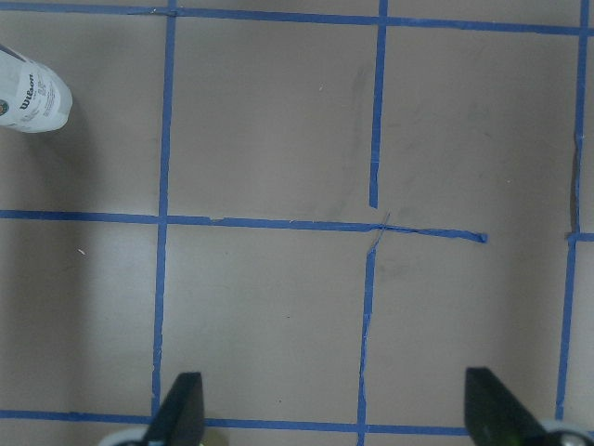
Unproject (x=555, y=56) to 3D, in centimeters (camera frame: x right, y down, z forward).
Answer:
(29.8, -19.5, 49.7)

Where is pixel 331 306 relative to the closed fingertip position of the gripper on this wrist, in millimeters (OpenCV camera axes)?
(27, 38, 347)

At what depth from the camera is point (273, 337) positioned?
0.51 m

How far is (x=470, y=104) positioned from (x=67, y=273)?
508 millimetres

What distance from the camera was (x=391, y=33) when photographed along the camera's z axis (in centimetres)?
49.4

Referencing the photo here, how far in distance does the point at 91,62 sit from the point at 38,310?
0.29m

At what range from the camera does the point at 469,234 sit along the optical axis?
50.6 centimetres

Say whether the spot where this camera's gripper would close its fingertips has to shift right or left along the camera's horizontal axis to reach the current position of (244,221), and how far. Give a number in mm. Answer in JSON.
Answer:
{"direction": "left", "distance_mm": 75}

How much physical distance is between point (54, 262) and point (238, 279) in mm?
216

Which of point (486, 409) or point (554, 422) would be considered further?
point (554, 422)

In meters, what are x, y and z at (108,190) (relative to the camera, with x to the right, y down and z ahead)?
(-0.220, -0.040, 0.499)

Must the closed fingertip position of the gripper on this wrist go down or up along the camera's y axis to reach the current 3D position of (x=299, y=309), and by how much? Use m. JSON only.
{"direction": "down", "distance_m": 0.043}

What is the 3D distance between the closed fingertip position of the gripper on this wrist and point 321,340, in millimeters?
358

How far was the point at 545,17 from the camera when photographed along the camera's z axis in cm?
49.5

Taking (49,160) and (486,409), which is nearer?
(486,409)

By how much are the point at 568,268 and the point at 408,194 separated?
21.0cm

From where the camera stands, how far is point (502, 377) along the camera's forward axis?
1.686 ft

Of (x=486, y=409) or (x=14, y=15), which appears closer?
(x=486, y=409)

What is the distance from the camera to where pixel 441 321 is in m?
0.51

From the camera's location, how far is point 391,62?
496mm

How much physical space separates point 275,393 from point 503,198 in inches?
13.93

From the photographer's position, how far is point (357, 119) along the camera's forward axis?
0.50 m

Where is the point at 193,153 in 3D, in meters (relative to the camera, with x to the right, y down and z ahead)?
(-0.121, -0.082, 0.498)

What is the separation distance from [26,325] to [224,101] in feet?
1.15

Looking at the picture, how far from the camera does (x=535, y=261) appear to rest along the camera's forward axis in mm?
508
